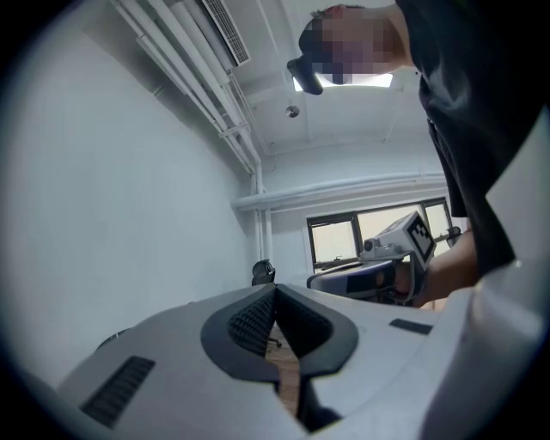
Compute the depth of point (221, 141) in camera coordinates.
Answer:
It's roughly 183.6 cm from the lens.
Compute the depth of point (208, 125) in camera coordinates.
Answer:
It's roughly 151.3 cm from the lens.
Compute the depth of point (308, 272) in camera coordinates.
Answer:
It's roughly 198.6 cm from the lens.
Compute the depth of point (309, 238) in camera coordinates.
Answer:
It's roughly 212.6 cm from the lens.
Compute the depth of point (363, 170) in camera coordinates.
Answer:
It's roughly 200.2 cm from the lens.
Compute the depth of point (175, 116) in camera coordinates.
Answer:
It's roughly 96.1 cm from the lens.
